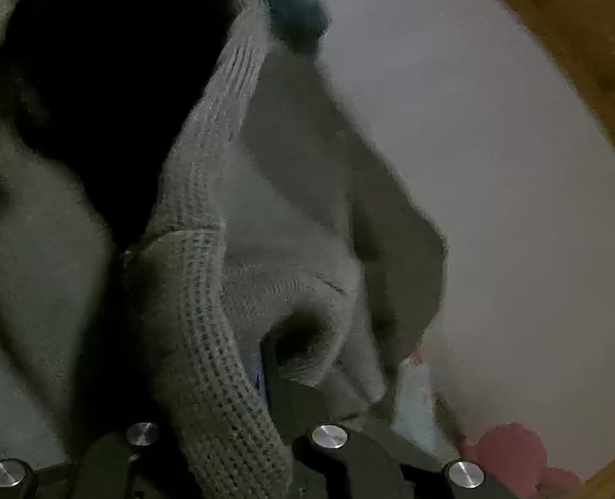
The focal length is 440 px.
### How do the spot at (378,465) and the spot at (421,56) compare, which is closer to the camera?
The spot at (378,465).

### Give me the range from the camera to the spot at (400,138). Measure in metres.
Around 1.255 m.

### From where this photo was taken, how far away is the spot at (493,487)? Measure in metres.
Around 0.068 m.

### Camera-to-spot at (503,191) range? Measure in metres.
Around 1.181 m.

